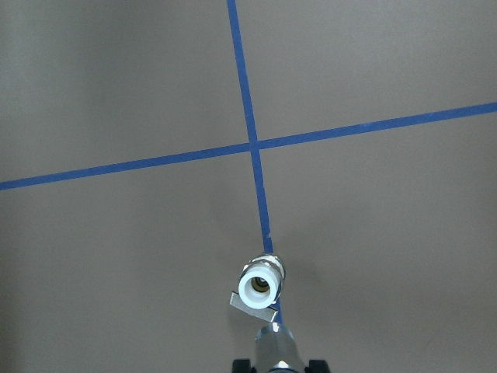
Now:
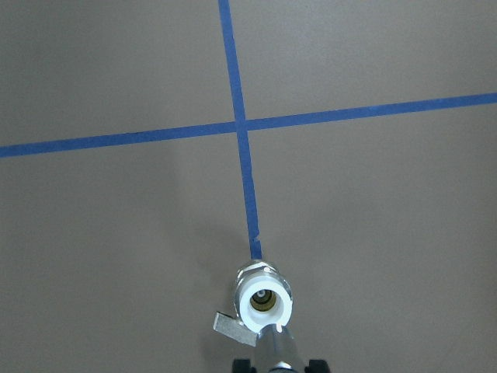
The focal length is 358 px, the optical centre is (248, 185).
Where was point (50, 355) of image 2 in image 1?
[121, 319]
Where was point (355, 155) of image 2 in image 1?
[350, 167]
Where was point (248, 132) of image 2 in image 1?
[260, 151]
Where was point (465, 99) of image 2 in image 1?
[455, 111]
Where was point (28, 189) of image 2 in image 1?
[101, 199]
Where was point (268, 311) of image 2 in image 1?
[265, 293]
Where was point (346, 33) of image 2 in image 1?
[343, 60]
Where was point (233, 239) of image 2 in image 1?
[249, 236]
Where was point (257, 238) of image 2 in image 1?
[268, 236]
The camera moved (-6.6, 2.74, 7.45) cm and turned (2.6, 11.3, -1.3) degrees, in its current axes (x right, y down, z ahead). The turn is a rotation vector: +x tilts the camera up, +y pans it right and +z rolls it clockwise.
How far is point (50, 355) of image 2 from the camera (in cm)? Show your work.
Same point in image 1: (121, 319)
Lens distortion: small
With the camera's turn undone = (121, 319) rotated by (-2.6, -11.3, 1.3) degrees = (27, 348)
Shift in x = 27 − 50 = -23 px
Pixels from centre = 27 − 248 = -221 px
Depth = (focal length × move right − pixels from centre × move ahead) / shift = (358 × (-6.6) − (-221) × 7.45) / (-23) = (-2362.8 − (-1646.45)) / (-23) = -716.35 / (-23) = 31.1 cm
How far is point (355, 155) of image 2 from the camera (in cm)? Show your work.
Same point in image 1: (350, 167)
Lens distortion: small
With the camera's turn undone = (350, 167) rotated by (-2.6, -11.3, 1.3) degrees = (277, 185)
Shift in x = 277 − 355 = -78 px
Pixels from centre = 277 − 248 = 29 px
Depth = (focal length × move right − pixels from centre × move ahead) / shift = (358 × (-6.6) − 29 × 7.45) / (-78) = (-2362.8 − 216.05) / (-78) = -2578.85 / (-78) = 33.1 cm
